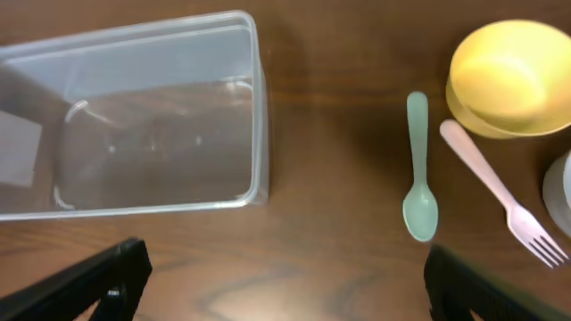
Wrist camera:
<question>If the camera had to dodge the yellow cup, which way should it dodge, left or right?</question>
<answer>left</answer>
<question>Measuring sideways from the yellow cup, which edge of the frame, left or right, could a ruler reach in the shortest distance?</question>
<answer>right</answer>
